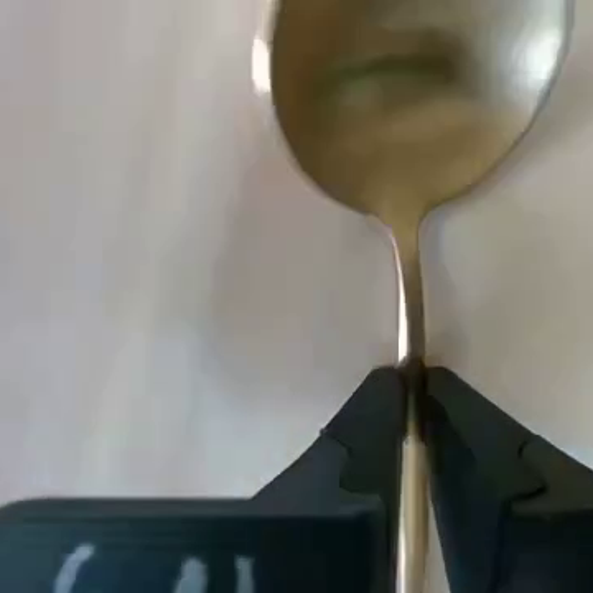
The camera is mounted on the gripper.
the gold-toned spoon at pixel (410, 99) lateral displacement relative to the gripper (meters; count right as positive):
-0.003
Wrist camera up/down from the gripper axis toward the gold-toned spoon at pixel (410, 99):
up
